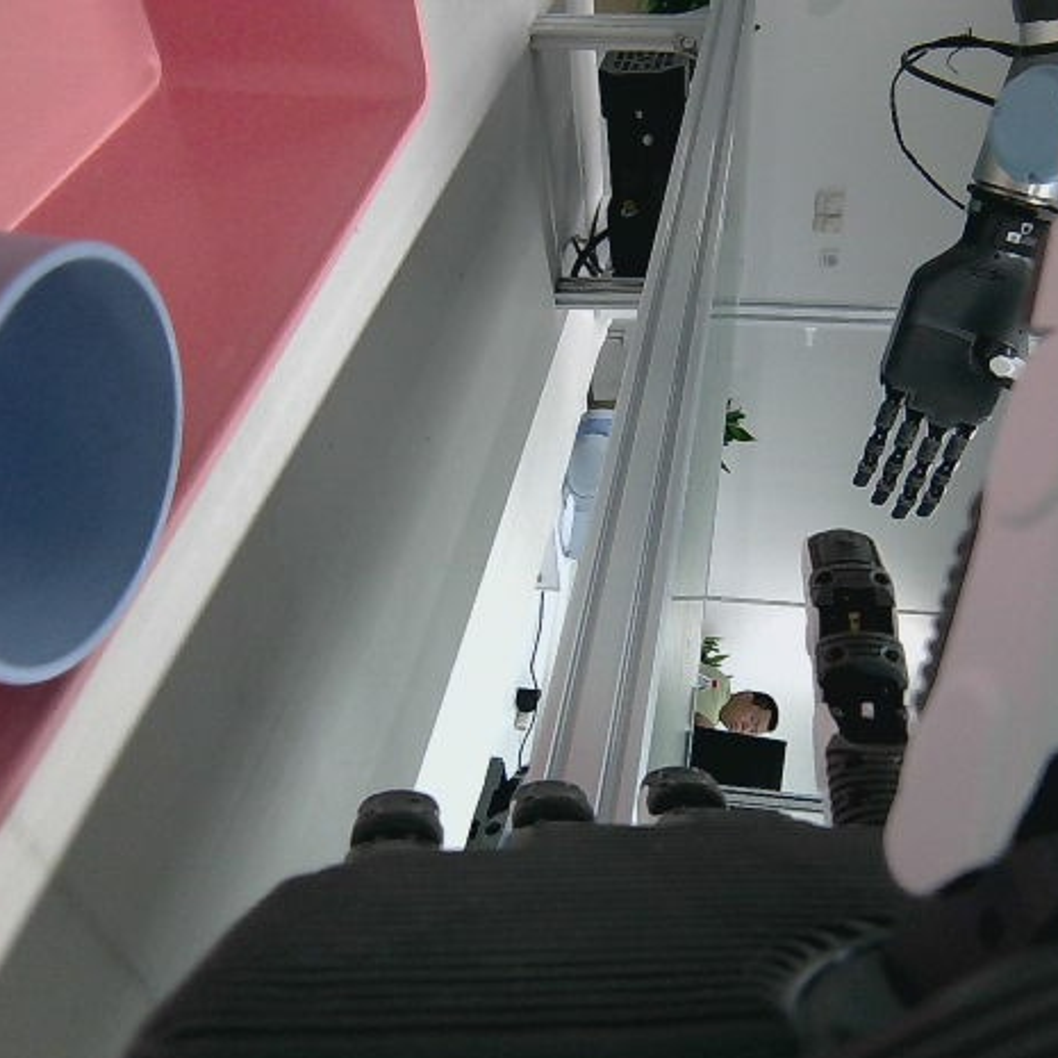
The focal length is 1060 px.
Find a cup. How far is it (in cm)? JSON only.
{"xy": [32, 397], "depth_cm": 20.7}
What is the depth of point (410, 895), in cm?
8.9
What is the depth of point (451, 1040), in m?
0.072
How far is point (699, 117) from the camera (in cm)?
79.4
